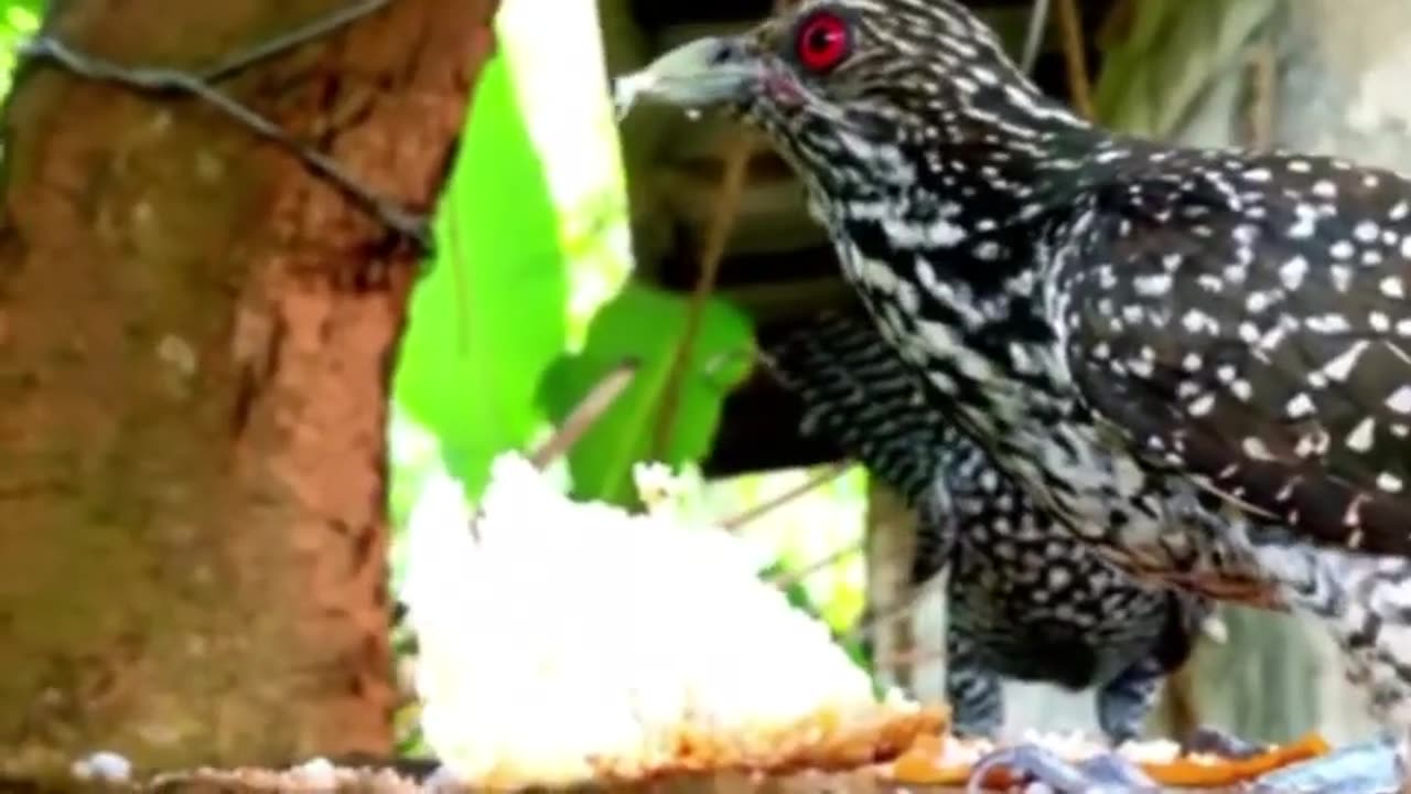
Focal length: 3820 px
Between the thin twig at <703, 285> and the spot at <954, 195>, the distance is 20.9 centimeters.
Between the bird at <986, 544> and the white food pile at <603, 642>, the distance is 36.0 centimeters.
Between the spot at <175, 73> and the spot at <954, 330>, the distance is 19.7 centimeters.
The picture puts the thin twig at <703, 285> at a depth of 113.5 centimeters.
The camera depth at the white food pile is 79.5 centimeters.
